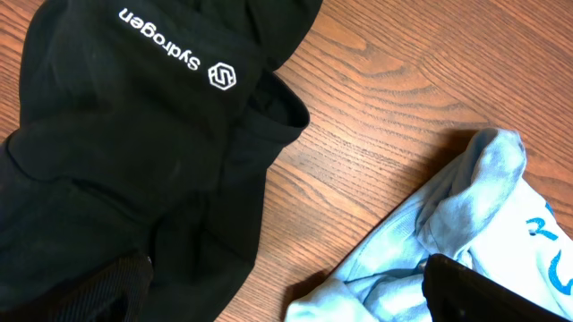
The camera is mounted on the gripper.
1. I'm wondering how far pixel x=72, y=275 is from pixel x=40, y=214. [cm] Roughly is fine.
about 5 centimeters
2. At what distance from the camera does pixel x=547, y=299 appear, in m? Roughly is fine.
about 0.25 meters
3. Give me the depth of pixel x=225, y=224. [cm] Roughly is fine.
about 23 centimeters
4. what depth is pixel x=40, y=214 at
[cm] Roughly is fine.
about 19 centimeters
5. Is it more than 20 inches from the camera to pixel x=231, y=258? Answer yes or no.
no
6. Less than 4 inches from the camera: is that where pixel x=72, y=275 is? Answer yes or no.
no
